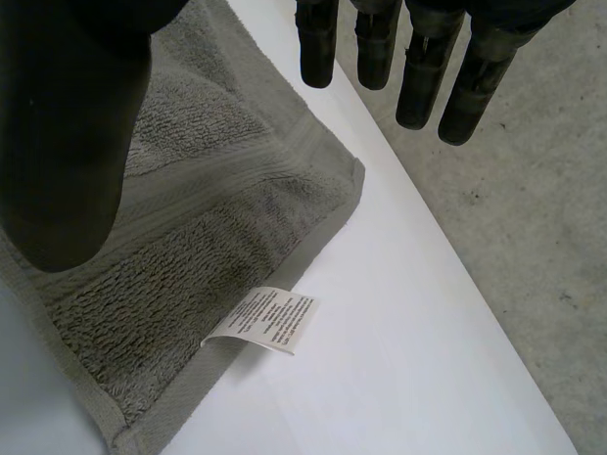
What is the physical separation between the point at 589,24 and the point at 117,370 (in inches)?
27.83

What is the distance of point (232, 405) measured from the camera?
0.178m

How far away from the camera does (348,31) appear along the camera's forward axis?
28.39 inches

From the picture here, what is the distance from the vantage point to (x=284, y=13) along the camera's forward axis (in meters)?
0.644

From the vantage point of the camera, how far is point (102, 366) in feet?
0.470

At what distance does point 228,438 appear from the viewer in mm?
169

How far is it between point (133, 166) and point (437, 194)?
22.69 inches

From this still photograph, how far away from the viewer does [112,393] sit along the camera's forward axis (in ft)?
0.461

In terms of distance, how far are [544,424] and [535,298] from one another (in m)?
0.181

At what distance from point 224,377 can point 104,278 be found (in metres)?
0.071

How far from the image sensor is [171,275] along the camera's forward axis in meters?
0.183

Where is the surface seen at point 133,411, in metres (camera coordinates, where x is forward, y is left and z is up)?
(0.143, 0.063, -0.069)

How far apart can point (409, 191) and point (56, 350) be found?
23.28 inches

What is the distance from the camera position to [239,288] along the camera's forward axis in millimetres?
212

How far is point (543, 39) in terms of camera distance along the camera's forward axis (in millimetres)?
571

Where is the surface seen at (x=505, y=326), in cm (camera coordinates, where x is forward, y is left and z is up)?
(64.2, -33.6, -16.4)

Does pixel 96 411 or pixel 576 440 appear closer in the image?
pixel 96 411

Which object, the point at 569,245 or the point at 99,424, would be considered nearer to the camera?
the point at 99,424

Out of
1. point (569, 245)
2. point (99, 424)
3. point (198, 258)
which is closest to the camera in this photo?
point (99, 424)

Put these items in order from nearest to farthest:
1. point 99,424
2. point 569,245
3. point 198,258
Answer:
1. point 99,424
2. point 198,258
3. point 569,245

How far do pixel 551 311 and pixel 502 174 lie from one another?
22.9 cm

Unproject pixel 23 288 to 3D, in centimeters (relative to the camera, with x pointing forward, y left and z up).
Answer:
(13.6, 10.1, -2.2)

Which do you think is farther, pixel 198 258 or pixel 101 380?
pixel 198 258
